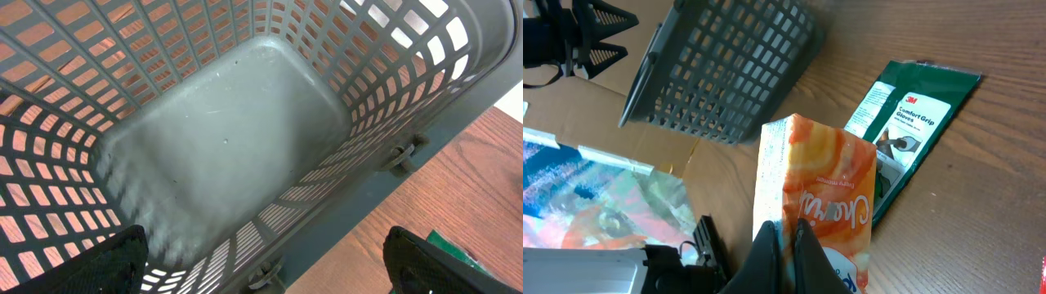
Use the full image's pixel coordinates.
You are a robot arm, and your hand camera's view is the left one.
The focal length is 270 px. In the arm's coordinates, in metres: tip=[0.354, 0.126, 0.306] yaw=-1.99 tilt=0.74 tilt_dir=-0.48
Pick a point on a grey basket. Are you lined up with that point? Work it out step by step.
Grey basket: at (220, 139)
Going straight down, the gripper lands at: (249, 229)
Offset right in the image: about -0.047 m
Offset up in the image: about 0.130 m
Image right, in the arm's axes = (cos(yaw), sin(yaw)) = (cos(-1.99), sin(-1.99)) = (-0.407, -0.913)
Image up, in the arm's axes = (-sin(yaw), cos(yaw)) = (0.913, -0.407)
Move = offset right * image right + offset up * image up = -0.047 * (-0.407, -0.913) + 0.130 * (0.913, -0.407) = (0.138, -0.010) m
New position = tip + move = (0.354, 0.126) + (0.138, -0.010) = (0.492, 0.116) m
Length of the move = sqrt(0.138^2 + (-0.010)^2) = 0.138 m
Lined up (within 0.02 m)? 0.138 >= 0.02, so no
